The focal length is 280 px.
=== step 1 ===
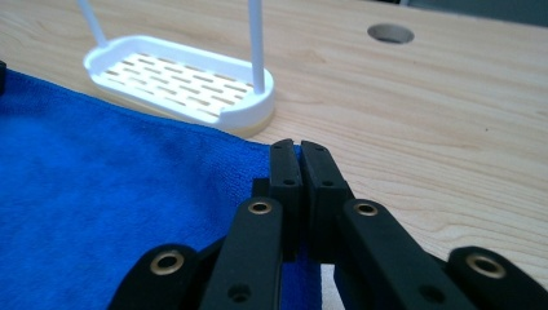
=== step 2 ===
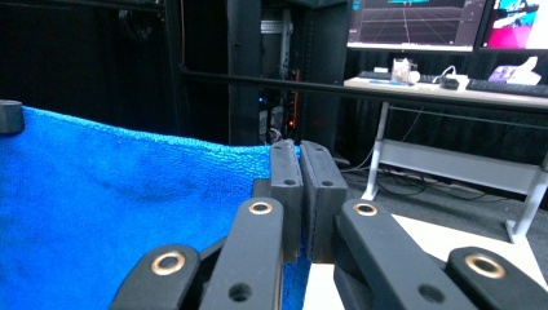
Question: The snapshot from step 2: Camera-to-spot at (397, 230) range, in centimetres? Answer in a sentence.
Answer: The range from the camera to the spot at (397, 230) is 6.3 centimetres.

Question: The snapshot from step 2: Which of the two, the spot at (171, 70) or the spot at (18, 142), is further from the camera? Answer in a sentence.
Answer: Between the spot at (171, 70) and the spot at (18, 142), the more distant from the lens is the spot at (171, 70).

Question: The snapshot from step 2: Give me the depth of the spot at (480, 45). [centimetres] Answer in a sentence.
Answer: The distance between the camera and the spot at (480, 45) comes out to 127.9 centimetres.

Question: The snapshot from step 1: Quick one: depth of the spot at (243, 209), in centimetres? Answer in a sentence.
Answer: The camera is separated from the spot at (243, 209) by 7.0 centimetres.

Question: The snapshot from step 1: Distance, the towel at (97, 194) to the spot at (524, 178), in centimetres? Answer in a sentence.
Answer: Going straight from the towel at (97, 194) to the spot at (524, 178) covers 26.1 centimetres.

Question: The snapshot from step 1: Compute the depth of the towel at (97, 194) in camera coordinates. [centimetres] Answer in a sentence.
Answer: The towel at (97, 194) has a depth from the camera of 16.7 centimetres.

